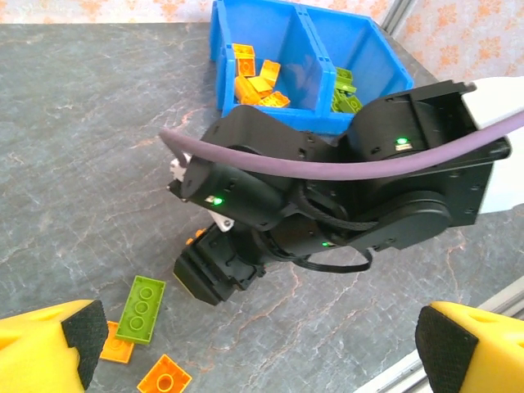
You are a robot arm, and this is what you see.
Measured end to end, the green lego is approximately 2.5 in.
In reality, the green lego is 1.3 in wide.
